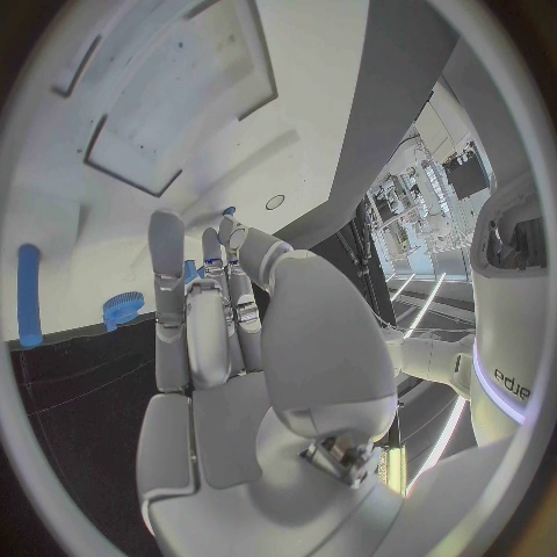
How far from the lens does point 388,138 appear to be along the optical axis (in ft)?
0.46

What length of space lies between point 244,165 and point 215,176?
0.02 m

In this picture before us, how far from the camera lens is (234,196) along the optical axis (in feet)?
0.39

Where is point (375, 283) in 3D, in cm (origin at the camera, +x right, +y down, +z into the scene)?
(87.5, 3.8, 116.6)

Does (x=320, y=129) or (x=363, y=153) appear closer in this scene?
(x=320, y=129)

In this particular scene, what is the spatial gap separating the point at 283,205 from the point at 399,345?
437mm

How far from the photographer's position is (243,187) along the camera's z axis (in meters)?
0.11

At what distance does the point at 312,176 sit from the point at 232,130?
115 millimetres

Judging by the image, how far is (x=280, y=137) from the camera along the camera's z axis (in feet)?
0.29

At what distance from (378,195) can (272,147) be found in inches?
163.79

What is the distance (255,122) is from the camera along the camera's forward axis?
6.9cm

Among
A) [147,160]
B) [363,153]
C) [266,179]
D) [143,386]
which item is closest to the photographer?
[147,160]

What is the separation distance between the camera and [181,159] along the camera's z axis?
0.175 feet

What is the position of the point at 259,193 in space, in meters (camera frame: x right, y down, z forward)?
(-0.012, -0.061, 0.133)

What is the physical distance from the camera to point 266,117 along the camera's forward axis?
0.07 meters

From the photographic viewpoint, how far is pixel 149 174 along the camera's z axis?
4.8 centimetres

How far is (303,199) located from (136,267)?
20.6cm

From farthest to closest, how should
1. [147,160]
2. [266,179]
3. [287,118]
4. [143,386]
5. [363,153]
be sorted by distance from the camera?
[143,386], [363,153], [266,179], [287,118], [147,160]

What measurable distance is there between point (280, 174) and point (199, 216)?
2.93 inches

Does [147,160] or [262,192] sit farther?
[262,192]

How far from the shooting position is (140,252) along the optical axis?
109 millimetres

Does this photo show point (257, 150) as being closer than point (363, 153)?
Yes

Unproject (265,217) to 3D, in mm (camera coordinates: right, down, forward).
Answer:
(-9, -59, 184)
